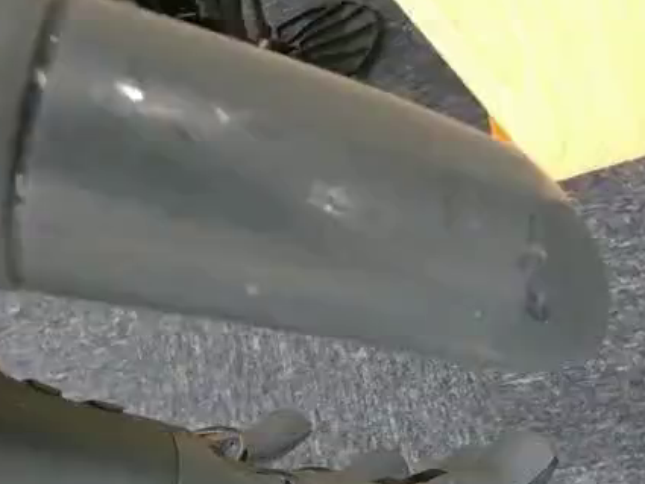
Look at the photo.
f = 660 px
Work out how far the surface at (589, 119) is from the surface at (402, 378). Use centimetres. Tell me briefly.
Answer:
About 34.7 centimetres.
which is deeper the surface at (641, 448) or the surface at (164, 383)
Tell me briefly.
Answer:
My answer is the surface at (164, 383).
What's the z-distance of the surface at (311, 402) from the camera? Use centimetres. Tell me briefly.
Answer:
Around 78.3 centimetres.
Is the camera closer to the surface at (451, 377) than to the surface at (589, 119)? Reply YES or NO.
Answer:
NO
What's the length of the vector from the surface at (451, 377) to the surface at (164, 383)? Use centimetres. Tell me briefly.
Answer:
They're about 40.9 centimetres apart.
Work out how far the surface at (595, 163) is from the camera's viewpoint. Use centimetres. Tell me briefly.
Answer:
Roughly 63.8 centimetres.
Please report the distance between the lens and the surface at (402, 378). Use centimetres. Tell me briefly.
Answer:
It's 73.0 centimetres away.
